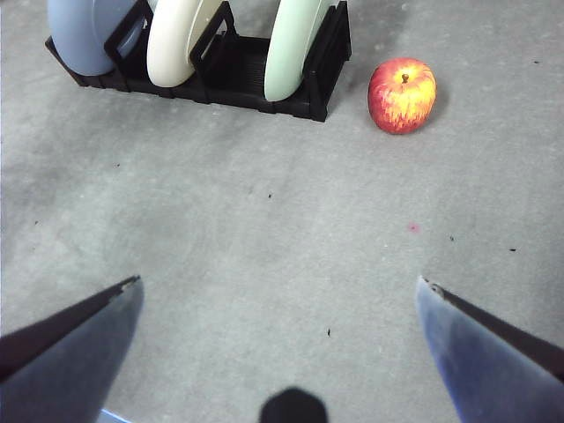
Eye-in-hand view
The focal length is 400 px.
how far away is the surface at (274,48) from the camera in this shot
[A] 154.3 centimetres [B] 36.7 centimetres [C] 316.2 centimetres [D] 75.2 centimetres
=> [B] 36.7 centimetres
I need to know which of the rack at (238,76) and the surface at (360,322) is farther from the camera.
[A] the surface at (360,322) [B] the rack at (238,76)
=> [B] the rack at (238,76)
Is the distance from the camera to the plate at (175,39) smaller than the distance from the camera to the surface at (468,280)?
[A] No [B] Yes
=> [A] No
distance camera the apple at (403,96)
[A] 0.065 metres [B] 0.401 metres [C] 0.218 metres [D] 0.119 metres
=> [B] 0.401 metres
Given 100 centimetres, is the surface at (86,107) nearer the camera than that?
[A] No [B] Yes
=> [B] Yes
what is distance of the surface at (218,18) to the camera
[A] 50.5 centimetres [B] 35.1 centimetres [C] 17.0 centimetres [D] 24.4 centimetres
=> [A] 50.5 centimetres
